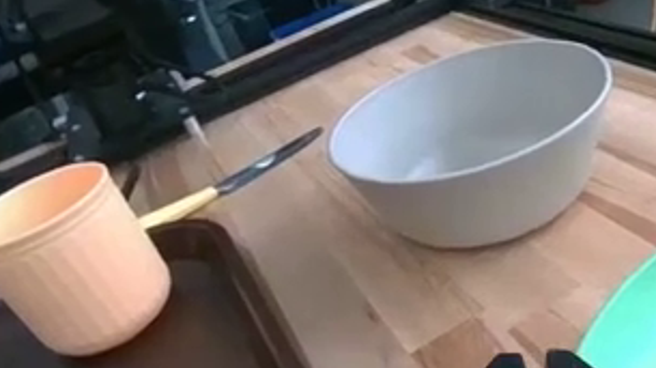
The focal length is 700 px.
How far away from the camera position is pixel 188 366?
0.397 metres

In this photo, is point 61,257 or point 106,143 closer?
point 61,257

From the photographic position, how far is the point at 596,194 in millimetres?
391

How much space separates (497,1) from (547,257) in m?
0.441

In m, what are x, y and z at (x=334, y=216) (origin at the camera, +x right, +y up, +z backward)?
(0.006, -0.023, -0.486)

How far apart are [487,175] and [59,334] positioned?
0.871 ft

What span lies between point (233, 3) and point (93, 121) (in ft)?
10.789

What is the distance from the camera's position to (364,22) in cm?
83.0

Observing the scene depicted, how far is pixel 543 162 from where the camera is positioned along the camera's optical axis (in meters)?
0.340

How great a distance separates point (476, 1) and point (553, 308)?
1.684ft

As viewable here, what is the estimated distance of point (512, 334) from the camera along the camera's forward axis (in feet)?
1.052

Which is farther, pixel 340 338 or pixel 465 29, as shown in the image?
pixel 465 29

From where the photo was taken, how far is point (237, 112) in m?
0.752

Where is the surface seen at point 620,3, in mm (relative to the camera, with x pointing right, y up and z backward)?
(1410, 881, -3272)

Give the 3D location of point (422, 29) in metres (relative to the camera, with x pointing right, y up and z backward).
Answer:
(0.108, 0.171, -0.789)

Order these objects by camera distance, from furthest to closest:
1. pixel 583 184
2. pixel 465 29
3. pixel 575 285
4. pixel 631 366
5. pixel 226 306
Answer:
pixel 465 29 → pixel 226 306 → pixel 583 184 → pixel 575 285 → pixel 631 366

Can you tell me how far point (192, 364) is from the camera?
0.396 m

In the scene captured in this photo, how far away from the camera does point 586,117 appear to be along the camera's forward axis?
340 mm

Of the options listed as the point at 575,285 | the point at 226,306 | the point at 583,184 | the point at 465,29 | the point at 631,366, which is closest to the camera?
the point at 631,366

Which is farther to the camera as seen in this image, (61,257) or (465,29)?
(465,29)

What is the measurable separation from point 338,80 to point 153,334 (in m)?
0.369

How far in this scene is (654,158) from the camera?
401 millimetres

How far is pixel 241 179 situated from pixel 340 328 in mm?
242
